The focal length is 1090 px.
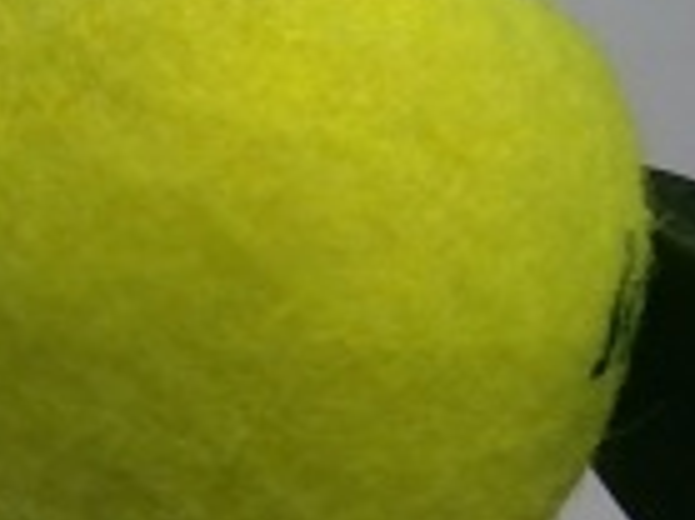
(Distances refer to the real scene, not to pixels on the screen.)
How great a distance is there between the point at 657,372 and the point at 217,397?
4.6 centimetres

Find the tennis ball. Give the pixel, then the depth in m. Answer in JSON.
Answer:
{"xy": [222, 237], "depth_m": 0.072}

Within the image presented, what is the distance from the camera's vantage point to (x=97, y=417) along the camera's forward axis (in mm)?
75

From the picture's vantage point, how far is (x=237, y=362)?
2.91 inches

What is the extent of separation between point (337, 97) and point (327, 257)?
1.1 cm

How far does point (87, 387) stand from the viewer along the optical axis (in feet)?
0.244

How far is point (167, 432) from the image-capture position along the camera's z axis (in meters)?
0.075

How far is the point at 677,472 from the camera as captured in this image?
0.331ft

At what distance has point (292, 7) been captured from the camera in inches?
2.98

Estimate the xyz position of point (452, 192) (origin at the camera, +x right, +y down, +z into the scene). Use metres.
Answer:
(0.007, -0.005, 0.078)

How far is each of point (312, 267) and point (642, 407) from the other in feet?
0.147

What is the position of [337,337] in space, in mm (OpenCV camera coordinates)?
(-1, 5, 75)

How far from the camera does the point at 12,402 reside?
0.076 meters

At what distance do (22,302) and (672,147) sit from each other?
1.081 feet

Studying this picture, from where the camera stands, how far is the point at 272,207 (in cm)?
7.3
